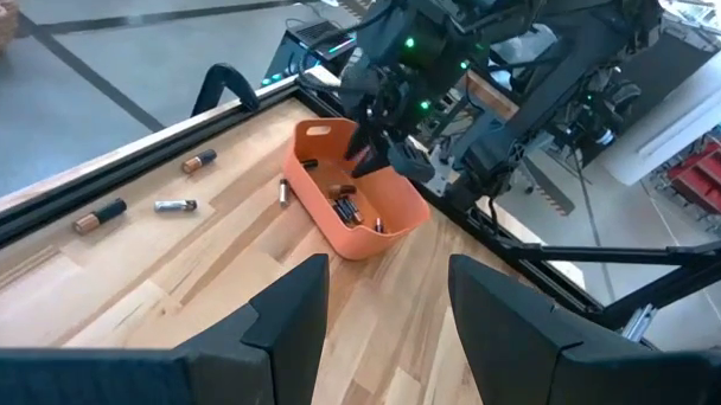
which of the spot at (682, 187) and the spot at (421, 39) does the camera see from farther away Looks like the spot at (682, 187).
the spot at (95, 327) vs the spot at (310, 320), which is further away The spot at (95, 327) is further.
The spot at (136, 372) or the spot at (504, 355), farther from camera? The spot at (504, 355) is the farther one.
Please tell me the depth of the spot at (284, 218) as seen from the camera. I'd say 499 millimetres.
